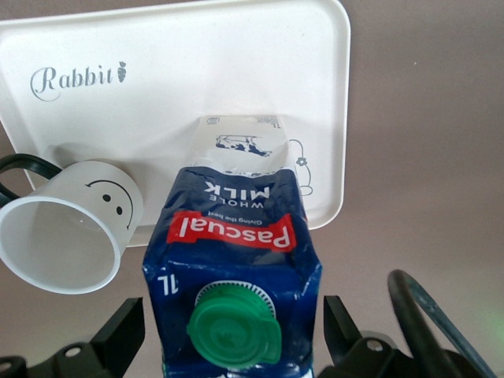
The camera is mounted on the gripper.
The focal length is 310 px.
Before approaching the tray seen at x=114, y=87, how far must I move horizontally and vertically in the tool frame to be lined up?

Move the gripper 0.111 meters left and 0.138 meters up.

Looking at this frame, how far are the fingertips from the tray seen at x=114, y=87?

About 0.214 meters straight-line.

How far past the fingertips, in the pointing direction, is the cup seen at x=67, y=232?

Around 0.129 meters forward.

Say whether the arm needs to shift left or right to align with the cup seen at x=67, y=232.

Left, judging by the image.

